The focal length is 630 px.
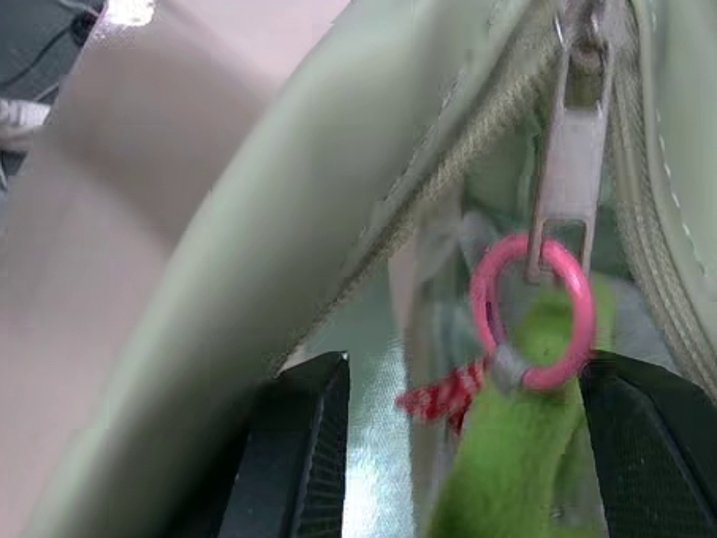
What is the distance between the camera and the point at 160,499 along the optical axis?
6.3 cm

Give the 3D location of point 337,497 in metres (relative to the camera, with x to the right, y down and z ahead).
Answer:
(-0.003, 0.030, 0.082)

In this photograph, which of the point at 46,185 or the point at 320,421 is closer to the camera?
the point at 320,421

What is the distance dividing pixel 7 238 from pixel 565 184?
0.761ft

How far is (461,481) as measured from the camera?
0.322 feet

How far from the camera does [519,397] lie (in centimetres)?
9.5

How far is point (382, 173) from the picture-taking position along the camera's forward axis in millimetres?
79

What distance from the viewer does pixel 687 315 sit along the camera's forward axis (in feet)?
0.276

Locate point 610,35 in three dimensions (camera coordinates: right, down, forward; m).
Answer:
(0.035, -0.033, 0.086)

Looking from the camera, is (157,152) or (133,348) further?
(157,152)

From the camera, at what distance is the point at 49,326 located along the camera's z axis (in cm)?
23.3

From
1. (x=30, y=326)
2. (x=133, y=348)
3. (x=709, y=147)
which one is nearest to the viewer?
(x=133, y=348)

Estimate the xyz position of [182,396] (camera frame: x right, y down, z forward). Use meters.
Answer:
(-0.018, 0.013, 0.063)

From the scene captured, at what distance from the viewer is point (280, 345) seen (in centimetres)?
7.3

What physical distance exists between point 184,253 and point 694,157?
0.071 meters

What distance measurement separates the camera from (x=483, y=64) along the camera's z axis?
82 mm

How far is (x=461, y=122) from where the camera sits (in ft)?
0.269

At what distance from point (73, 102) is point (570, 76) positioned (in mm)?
258

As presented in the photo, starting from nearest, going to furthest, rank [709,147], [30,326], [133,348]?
[133,348] → [709,147] → [30,326]

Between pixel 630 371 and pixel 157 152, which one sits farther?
pixel 157 152

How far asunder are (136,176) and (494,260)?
0.208 metres

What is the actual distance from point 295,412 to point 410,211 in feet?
0.098

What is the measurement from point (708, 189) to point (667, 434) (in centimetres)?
3.9
